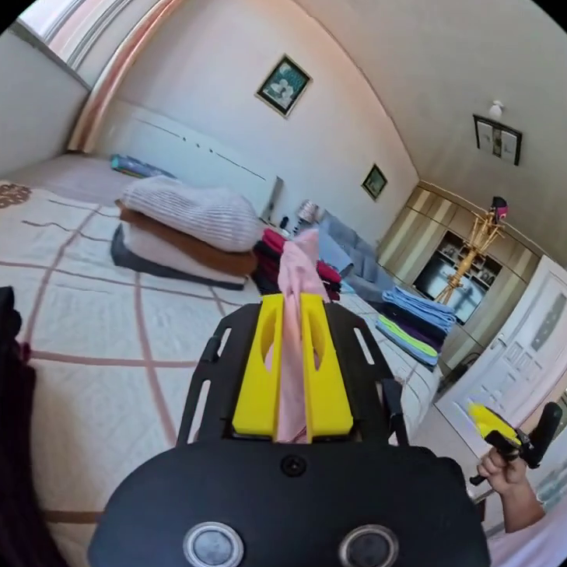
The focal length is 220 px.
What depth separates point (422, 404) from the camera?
30.24 inches

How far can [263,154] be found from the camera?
2.705 metres

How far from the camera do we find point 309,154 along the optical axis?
119.95 inches

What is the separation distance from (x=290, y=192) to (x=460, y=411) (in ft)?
13.436

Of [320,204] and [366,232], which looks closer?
[320,204]

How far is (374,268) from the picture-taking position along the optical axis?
4755 millimetres

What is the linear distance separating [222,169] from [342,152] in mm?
2077

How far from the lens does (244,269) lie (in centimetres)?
77.4

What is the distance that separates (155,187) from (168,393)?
1.696ft

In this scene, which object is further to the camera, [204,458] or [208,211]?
[208,211]

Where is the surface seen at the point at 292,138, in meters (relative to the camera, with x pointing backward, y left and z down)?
(-2.768, -0.133, -2.085)

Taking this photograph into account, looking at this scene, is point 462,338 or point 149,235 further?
point 462,338

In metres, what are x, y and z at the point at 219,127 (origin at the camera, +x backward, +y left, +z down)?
(-2.224, 0.762, -1.892)

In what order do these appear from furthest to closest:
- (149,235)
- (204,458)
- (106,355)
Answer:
(149,235)
(106,355)
(204,458)

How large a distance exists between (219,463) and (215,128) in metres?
2.995

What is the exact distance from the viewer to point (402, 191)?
15.575ft

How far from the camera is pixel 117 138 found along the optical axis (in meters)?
1.633

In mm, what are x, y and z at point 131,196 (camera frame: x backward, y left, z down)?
(-442, 371, -220)

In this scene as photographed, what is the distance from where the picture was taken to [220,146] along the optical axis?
235.5cm

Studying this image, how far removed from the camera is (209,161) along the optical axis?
7.801ft

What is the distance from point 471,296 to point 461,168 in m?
2.711

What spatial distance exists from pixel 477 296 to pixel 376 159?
3608 millimetres

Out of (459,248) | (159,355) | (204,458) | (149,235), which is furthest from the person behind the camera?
(459,248)
